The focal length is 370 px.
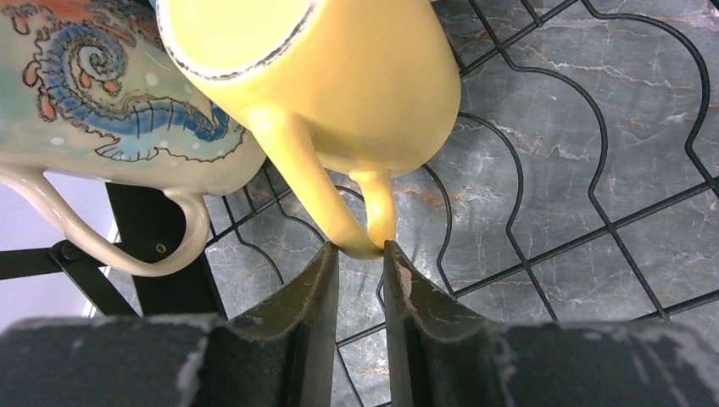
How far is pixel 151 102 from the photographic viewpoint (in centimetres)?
15.0

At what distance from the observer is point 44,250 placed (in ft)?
0.526

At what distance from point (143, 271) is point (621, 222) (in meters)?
0.226

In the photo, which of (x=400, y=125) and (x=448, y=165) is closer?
(x=400, y=125)

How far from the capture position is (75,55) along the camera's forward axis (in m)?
0.126

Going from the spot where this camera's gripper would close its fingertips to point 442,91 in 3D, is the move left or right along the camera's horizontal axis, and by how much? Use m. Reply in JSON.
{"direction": "right", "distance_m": 0.031}

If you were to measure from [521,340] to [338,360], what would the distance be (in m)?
0.209

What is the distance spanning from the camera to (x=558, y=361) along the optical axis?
0.105ft

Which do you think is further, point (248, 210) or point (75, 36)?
point (248, 210)

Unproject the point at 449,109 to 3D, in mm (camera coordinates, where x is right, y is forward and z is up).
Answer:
(35, 150, 39)

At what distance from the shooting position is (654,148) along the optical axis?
0.158m

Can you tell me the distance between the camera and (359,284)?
0.218m

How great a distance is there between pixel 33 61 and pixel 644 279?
245 millimetres

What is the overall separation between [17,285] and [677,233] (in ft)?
1.698

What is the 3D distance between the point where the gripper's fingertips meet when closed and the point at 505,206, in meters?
0.082

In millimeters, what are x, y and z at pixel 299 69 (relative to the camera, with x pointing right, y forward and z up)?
(-17, 93, 35)

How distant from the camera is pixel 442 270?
0.197 meters

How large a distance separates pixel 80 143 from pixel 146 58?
4.2 cm

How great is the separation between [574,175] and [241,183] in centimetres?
17.5

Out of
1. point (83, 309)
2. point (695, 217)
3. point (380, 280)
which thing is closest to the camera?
point (695, 217)

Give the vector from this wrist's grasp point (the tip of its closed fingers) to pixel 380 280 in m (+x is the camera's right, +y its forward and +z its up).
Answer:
(0.011, 0.063, -0.025)

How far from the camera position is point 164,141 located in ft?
0.529

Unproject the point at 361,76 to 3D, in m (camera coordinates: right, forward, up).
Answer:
(-0.001, 0.105, 0.037)

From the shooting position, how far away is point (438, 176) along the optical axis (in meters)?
0.199

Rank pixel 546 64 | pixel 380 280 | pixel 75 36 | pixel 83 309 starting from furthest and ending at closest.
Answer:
pixel 83 309, pixel 380 280, pixel 546 64, pixel 75 36

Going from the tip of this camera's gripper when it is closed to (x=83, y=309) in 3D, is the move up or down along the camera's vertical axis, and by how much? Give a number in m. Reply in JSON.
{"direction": "down", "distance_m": 0.081}

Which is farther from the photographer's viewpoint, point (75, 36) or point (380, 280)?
point (380, 280)
